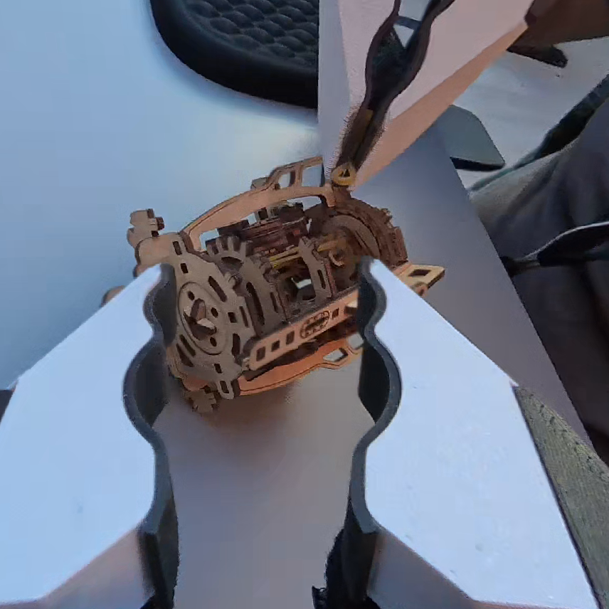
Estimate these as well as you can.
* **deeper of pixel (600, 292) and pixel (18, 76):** pixel (600, 292)
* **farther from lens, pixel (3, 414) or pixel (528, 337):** pixel (528, 337)
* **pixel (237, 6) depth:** 34.2cm
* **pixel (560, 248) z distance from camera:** 35.0cm
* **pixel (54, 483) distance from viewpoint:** 7.4cm
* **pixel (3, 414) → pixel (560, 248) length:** 33.3cm
